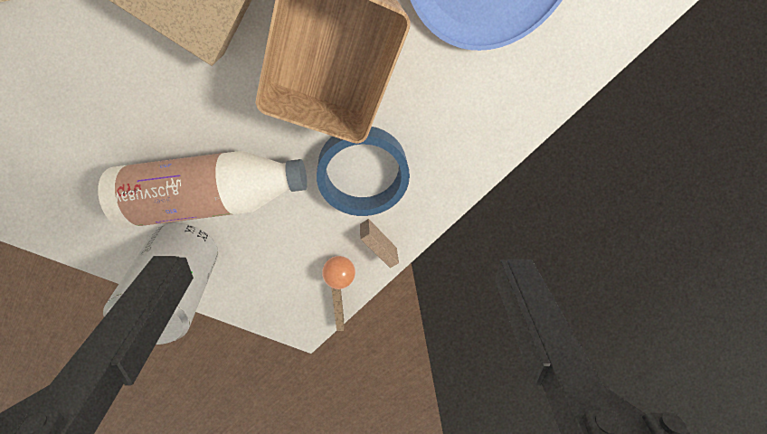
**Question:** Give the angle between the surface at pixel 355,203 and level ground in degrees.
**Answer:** 90

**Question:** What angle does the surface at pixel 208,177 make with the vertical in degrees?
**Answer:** 45

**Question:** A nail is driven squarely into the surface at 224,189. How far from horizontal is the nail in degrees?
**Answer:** 69

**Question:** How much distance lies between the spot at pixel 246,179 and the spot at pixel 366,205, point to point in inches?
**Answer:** 5.0

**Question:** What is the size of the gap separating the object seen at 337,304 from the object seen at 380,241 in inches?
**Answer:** 2.9

